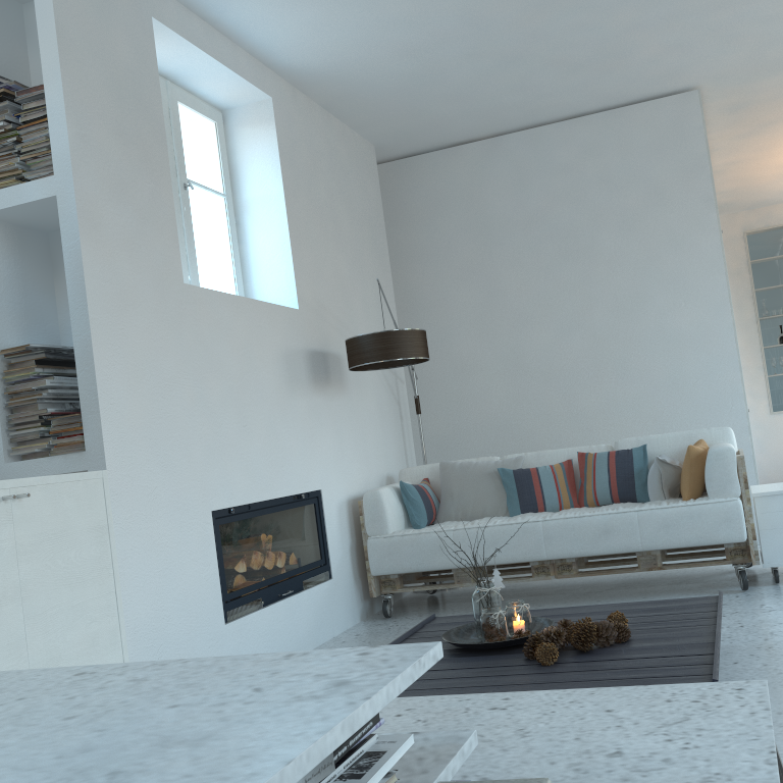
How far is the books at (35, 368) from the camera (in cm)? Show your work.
Edges: (5, 370), (75, 370)
Physical size ≈ 28.3 cm
Size in pixels = 75 − 5 = 70 px
Focal length ≈ 900 px
Distance = focal length × physical size / size in pixels = 900 × 28.3 / 70 = 363.9 cm
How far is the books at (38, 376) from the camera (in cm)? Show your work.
Edges: (3, 378), (75, 373)
Physical size ≈ 29.2 cm
Size in pixels = √((75 − 3)² + (378 − 373)²) = 72 px
Distance = focal length × physical size / size in pixels = 900 × 29.2 / 72 = 365.0 cm
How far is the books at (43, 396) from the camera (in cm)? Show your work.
Edges: (10, 399), (79, 397)
Physical size ≈ 27.8 cm
Size in pixels = √((79 − 10)² + (399 − 397)²) = 69 px
Distance = focal length × physical size / size in pixels = 900 × 27.8 / 69 = 362.6 cm
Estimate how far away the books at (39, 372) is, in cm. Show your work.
Edges: (3, 373), (75, 370)
Physical size ≈ 29.2 cm
Size in pixels = √((75 − 3)² + (373 − 370)²) = 72 px
Distance = focal length × physical size / size in pixels = 900 × 29.2 / 72 = 365.0 cm
